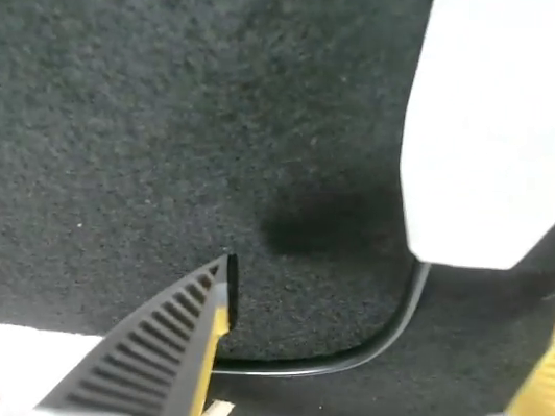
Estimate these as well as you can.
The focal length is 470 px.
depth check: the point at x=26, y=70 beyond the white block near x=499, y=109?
Yep.
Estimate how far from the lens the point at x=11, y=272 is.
16.1 centimeters.
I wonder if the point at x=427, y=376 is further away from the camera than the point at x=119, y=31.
Yep.
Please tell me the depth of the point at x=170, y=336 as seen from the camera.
9.3 centimeters.
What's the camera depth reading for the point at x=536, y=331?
13.7 centimeters.
